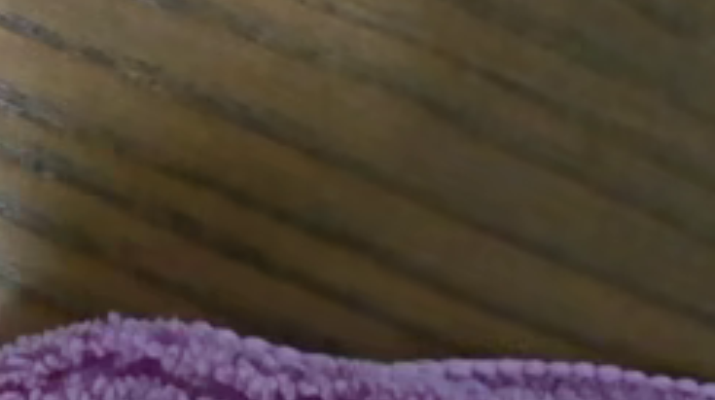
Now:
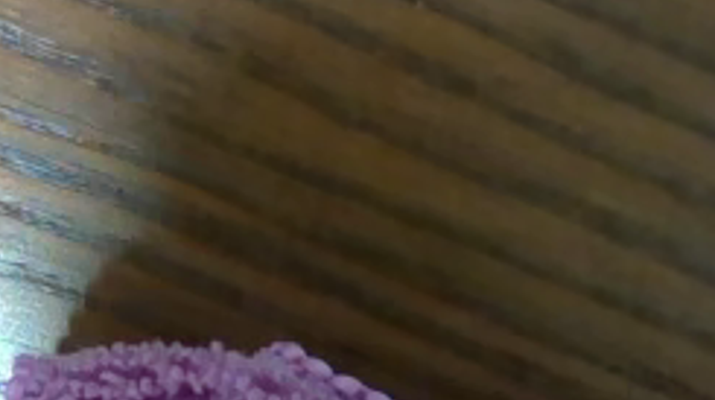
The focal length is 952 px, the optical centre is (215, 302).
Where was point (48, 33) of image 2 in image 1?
out of view
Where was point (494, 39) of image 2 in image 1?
[118, 205]
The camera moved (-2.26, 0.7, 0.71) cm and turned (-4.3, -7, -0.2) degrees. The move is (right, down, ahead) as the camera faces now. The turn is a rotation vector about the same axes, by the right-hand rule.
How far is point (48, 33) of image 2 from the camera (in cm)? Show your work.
Match in image 1: out of view, so can't triangulate
Depth by eye ≈ 8.4 cm
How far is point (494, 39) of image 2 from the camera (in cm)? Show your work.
Match in image 1: (118, 205)
Lens distortion: small
With the camera's turn undone = (118, 205) rotated by (4.3, 7, 0.2) degrees = (235, 133)
Disparity in x = 235 - 494 = -259 px
Pixels from centre = 235 - 215 = 20 px
Depth = (focal length × move right - pixels from centre × move ahead) / disparity = (952 × (-2.26) - 20 × 0.71) / (-259) = (-2151.52 - 14.2) / (-259) = -2165.72 / (-259) = 8.4 cm
